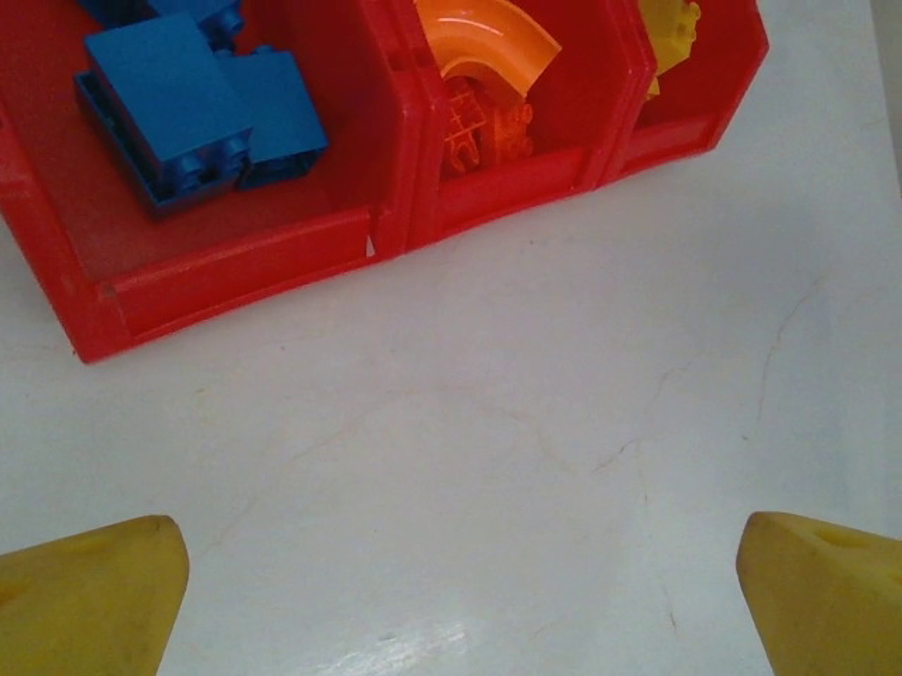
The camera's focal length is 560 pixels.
Looking down the gripper's axis, the fingertips are behind the red tray at column 127, row 278 by 85 millimetres.
The left/right gap between the gripper fingers and the red tray at column 127, row 278 measures 98 millimetres left.
